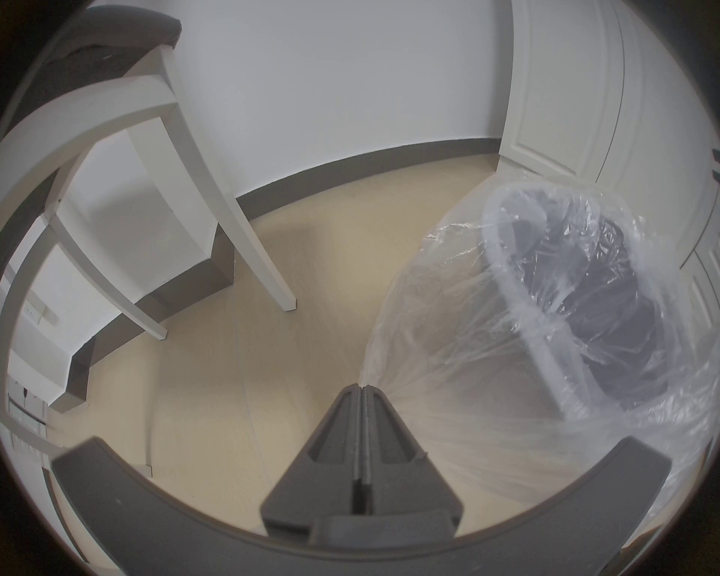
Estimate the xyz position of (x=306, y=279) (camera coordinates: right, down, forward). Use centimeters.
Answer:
(-11.5, -1.9, 40.8)

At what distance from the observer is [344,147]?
0.574m

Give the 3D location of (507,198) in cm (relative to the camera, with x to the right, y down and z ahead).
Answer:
(10.3, -6.3, 10.8)

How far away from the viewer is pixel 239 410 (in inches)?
10.15

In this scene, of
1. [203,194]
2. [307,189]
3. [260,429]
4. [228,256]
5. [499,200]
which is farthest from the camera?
[307,189]

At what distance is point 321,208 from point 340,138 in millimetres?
255

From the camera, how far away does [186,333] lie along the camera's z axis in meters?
0.358

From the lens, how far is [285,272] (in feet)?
1.406

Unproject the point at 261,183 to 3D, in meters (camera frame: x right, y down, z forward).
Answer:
(-0.319, -0.339, 0.541)

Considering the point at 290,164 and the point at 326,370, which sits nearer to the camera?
the point at 326,370

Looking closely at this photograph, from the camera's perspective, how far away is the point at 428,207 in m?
0.528

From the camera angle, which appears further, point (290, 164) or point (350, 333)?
point (290, 164)

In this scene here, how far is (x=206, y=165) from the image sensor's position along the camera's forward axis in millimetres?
146

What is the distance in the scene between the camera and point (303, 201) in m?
0.629

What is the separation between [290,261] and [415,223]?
0.332 m

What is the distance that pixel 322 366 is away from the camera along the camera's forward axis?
29.5cm

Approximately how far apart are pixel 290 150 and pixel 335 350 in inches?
23.43

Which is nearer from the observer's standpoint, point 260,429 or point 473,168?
point 260,429

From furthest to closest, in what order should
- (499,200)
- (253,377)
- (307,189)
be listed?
(307,189), (253,377), (499,200)

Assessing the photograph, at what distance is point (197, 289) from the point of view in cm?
38.3

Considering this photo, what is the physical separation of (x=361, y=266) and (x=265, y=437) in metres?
0.359

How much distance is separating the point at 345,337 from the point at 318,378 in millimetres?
80

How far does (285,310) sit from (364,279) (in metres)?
0.168
